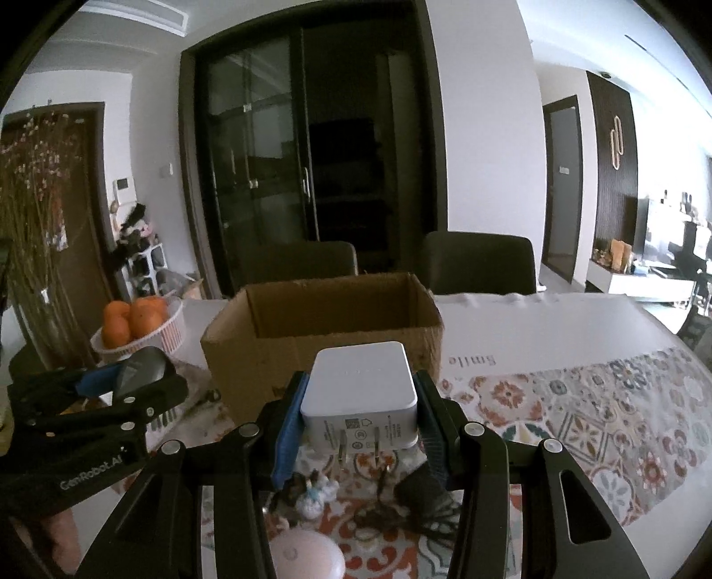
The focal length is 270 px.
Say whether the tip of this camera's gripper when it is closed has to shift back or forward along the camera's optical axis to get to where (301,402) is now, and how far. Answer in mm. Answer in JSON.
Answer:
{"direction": "back", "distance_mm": 31}

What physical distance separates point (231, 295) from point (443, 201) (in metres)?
1.502

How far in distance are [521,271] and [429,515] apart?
753 mm

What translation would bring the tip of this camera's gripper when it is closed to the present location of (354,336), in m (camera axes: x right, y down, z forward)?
(-0.005, -0.012, 0.094)

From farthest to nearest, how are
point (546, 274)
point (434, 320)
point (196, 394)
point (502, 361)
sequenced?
point (546, 274), point (502, 361), point (196, 394), point (434, 320)

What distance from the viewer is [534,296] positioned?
23.07 inches

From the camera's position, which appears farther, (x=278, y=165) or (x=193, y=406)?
(x=278, y=165)

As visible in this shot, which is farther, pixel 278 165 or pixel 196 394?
pixel 278 165

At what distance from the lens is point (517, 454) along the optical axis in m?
0.065

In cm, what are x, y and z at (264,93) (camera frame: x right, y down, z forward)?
(-55.9, -125.1, 117.6)

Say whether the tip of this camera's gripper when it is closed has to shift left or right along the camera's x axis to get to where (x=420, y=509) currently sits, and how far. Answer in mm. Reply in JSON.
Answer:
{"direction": "right", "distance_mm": 52}

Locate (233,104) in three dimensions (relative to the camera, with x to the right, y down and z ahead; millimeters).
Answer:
(-778, -1240, 1208)

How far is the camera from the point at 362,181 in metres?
1.473

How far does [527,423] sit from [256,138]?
1.749 m

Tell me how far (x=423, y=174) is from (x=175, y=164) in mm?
1575

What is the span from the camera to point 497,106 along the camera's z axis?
3.285 ft

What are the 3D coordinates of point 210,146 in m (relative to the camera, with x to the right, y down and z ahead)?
(-0.956, -1.022, 1.338)

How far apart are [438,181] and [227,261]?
4.622 ft

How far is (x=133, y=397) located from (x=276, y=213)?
1595mm

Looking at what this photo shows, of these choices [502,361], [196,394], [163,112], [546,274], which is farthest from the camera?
[546,274]

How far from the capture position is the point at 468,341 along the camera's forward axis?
1.503 feet

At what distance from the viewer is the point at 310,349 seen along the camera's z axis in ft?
0.742

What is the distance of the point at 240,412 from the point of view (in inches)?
10.55

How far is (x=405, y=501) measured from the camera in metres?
0.201

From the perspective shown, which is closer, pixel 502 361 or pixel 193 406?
pixel 193 406

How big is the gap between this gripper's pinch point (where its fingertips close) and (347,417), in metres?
0.038

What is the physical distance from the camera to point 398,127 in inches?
52.40
